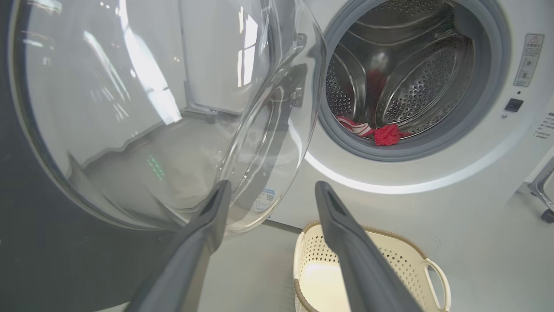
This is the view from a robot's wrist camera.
From the lens, the spot at column 378, row 174 is about 47.5 cm away.
From the lens, the spot at column 329, row 287 is about 50.6 cm away.
The depth of the spot at column 471, row 31 is 32.1 cm.
Between the spot at column 329, row 287 and the spot at column 449, row 261, the distance is 32.6 cm.
